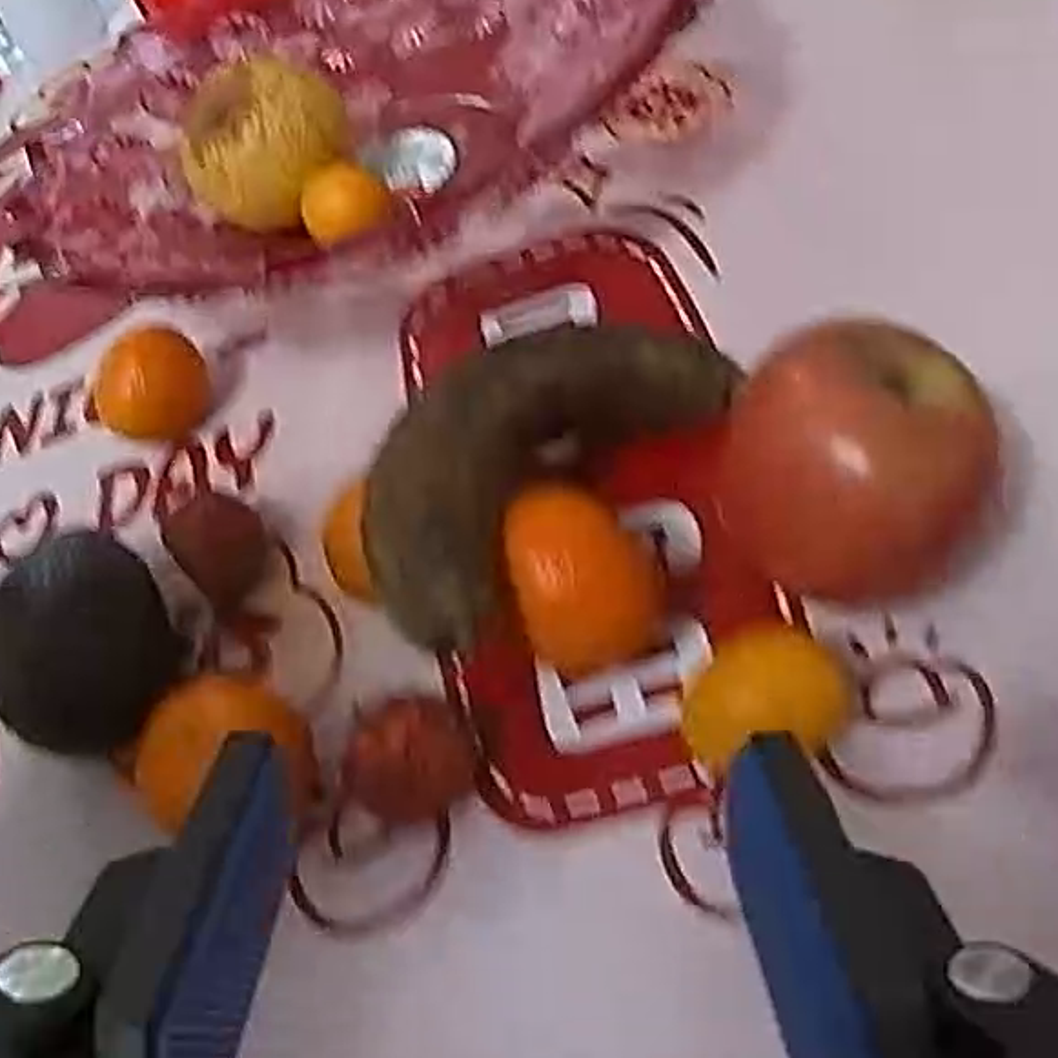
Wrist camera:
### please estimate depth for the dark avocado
about 27.1 cm

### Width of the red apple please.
about 6.4 cm

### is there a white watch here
nope

